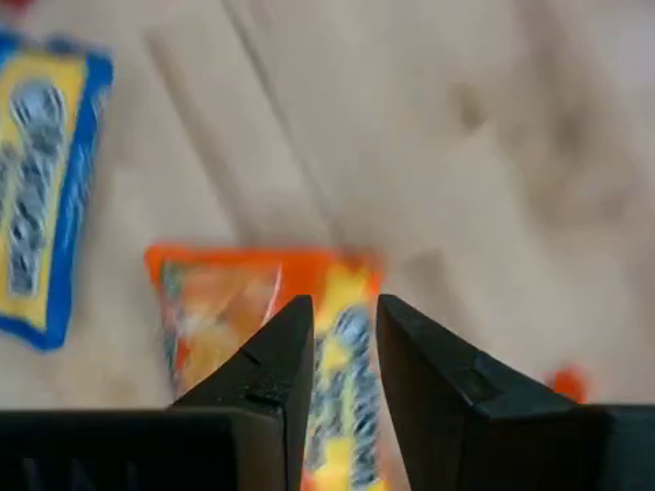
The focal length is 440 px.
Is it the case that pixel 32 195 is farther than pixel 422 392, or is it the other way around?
pixel 32 195

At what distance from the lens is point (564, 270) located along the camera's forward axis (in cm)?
22.0

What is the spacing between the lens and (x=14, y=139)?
181 millimetres

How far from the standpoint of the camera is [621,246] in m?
0.22

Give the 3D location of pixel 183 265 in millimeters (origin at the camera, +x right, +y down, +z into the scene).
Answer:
(-68, 9, 208)

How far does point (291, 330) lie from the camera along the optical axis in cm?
8.4

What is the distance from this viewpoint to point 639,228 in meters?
0.22

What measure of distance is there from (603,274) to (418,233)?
0.09m

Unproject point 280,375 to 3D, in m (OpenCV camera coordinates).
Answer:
(-0.007, 0.019, 0.067)

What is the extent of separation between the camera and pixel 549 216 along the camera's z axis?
21.7 cm

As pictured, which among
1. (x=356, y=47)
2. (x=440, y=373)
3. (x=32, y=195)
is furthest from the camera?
(x=356, y=47)

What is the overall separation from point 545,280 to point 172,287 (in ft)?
0.59

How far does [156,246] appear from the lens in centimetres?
22.4

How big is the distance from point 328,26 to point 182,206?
11.2 cm

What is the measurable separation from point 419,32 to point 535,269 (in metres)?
0.13

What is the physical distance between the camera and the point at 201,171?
0.22m

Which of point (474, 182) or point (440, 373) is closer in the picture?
point (440, 373)

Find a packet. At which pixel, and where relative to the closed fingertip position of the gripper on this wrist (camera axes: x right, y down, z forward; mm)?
(336, 362), offset (-3, 33, 87)
